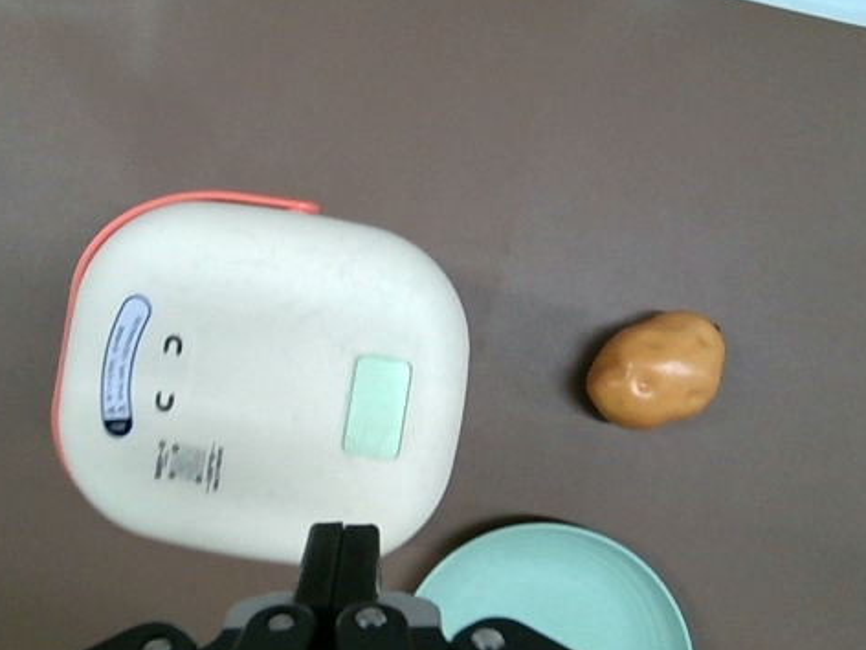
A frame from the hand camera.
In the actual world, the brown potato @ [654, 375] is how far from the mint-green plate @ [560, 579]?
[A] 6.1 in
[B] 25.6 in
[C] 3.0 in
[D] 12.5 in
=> [A]
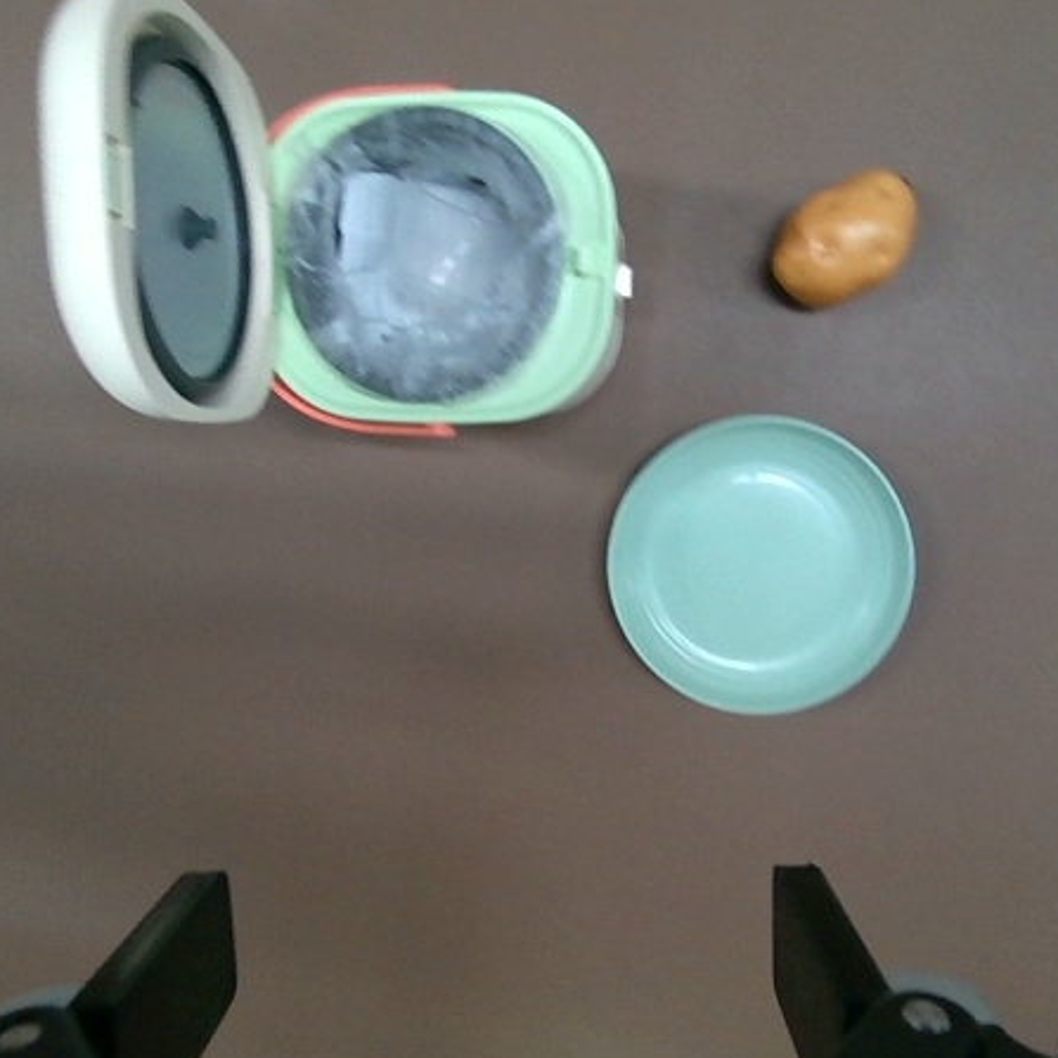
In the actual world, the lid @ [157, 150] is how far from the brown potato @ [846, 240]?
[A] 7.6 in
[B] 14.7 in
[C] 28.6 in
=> [B]
